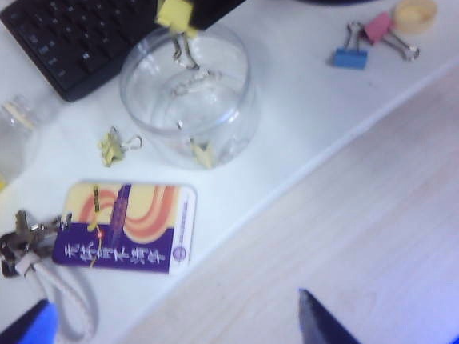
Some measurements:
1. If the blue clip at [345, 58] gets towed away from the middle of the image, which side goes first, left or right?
right
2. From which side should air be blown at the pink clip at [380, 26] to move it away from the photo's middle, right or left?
left
